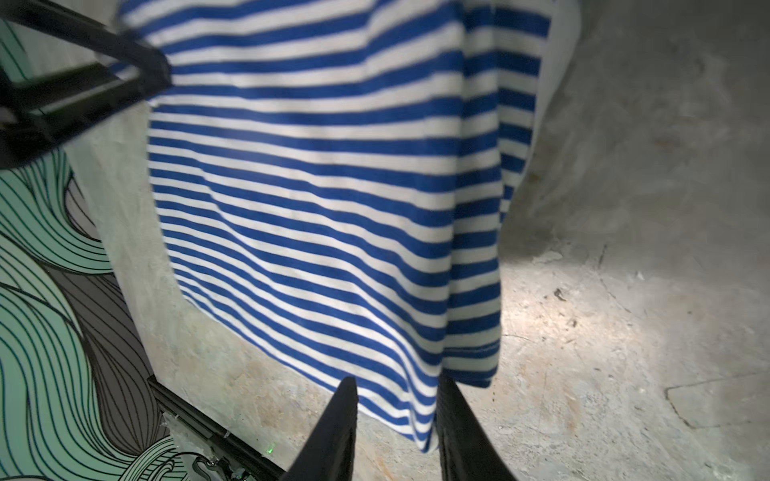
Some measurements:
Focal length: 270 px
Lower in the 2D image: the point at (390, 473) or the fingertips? The point at (390, 473)
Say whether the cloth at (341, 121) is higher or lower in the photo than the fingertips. Higher
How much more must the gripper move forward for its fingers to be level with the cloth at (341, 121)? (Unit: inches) Around 1.6in
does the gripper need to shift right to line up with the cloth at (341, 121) No
